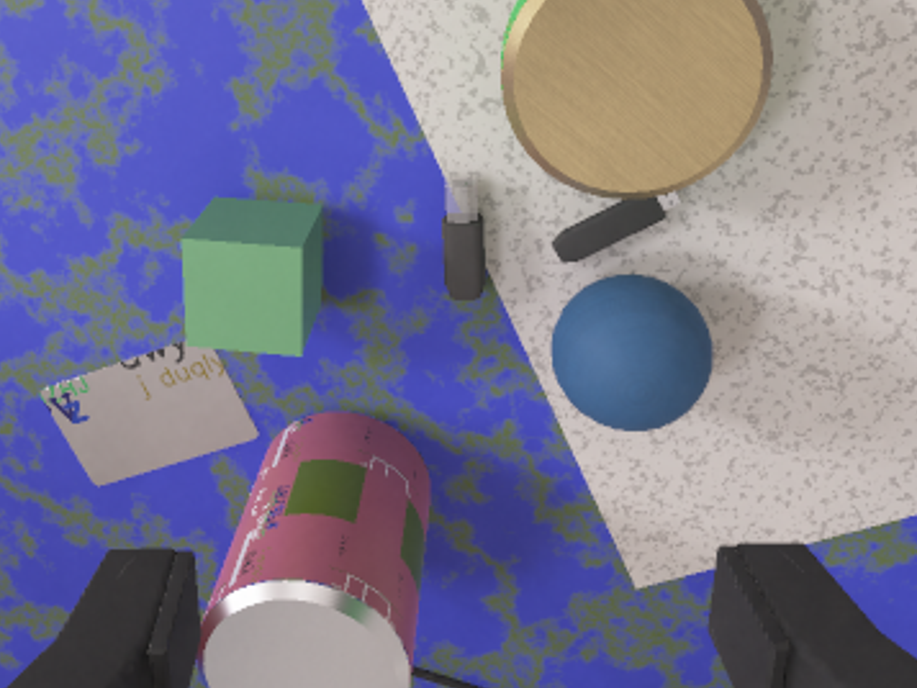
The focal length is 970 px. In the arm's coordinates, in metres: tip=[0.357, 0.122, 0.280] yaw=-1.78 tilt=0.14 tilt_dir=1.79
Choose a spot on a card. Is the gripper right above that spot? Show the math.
Card: at (150, 412)
Going straight down, the gripper lands at: (484, 112)
Error right in the picture ~ -0.141 m
Error up in the picture ~ -0.137 m
Picture right, in the arm's axes = (cos(yaw), sin(yaw)) = (cos(-1.78), sin(-1.78)) = (-0.208, -0.978)
Picture up, in the arm's axes = (-sin(yaw), cos(yaw)) = (0.978, -0.208)
Move = error right * picture right + error up * picture up = -0.141 * (-0.208, -0.978) + (-0.137) * (0.978, -0.208) = (-0.105, 0.166) m
Goal = tip + move = (0.357, 0.122) + (-0.105, 0.166) = (0.252, 0.288) m
Distance to move = sqrt((-0.105)**2 + 0.166**2) = 0.196 m
Lined up (within 0.02 m)? 0.196 >= 0.02, so no
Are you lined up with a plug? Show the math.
Plug: at (463, 240)
Going straight down, the gripper lands at: (484, 112)
Error right in the picture ~ -0.006 m
Error up in the picture ~ -0.044 m
Picture right, in the arm's axes = (cos(yaw), sin(yaw)) = (cos(-1.78), sin(-1.78)) = (-0.208, -0.978)
Picture up, in the arm's axes = (-sin(yaw), cos(yaw)) = (0.978, -0.208)
Move = error right * picture right + error up * picture up = -0.006 * (-0.208, -0.978) + (-0.044) * (0.978, -0.208) = (-0.042, 0.015) m
Goal = tip + move = (0.357, 0.122) + (-0.042, 0.015) = (0.315, 0.137) m
Distance to move = sqrt((-0.042)**2 + 0.015**2) = 0.045 m
Lined up (within 0.02 m)? 0.045 >= 0.02, so no
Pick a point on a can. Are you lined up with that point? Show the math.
Can: at (635, 65)
Going straight down, the gripper lands at: (484, 112)
Error right in the picture ~ 0.048 m
Error up in the picture ~ 0.026 m
Picture right, in the arm's axes = (cos(yaw), sin(yaw)) = (cos(-1.78), sin(-1.78)) = (-0.208, -0.978)
Picture up, in the arm's axes = (-sin(yaw), cos(yaw)) = (0.978, -0.208)
Move = error right * picture right + error up * picture up = 0.048 * (-0.208, -0.978) + 0.026 * (0.978, -0.208) = (0.015, -0.052) m
Goal = tip + move = (0.357, 0.122) + (0.015, -0.052) = (0.372, 0.070) m
Distance to move = sqrt(0.015**2 + (-0.052)**2) = 0.054 m
Lined up (within 0.02 m)? 0.054 >= 0.02, so no
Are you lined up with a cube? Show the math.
Cube: at (253, 275)
Going straight down, the gripper lands at: (484, 112)
Error right in the picture ~ -0.079 m
Error up in the picture ~ -0.050 m
Picture right, in the arm's axes = (cos(yaw), sin(yaw)) = (cos(-1.78), sin(-1.78)) = (-0.208, -0.978)
Picture up, in the arm's axes = (-sin(yaw), cos(yaw)) = (0.978, -0.208)
Move = error right * picture right + error up * picture up = -0.079 * (-0.208, -0.978) + (-0.050) * (0.978, -0.208) = (-0.032, 0.088) m
Goal = tip + move = (0.357, 0.122) + (-0.032, 0.088) = (0.325, 0.210) m
Distance to move = sqrt((-0.032)**2 + 0.088**2) = 0.094 m
Lined up (within 0.02 m)? 0.094 >= 0.02, so no
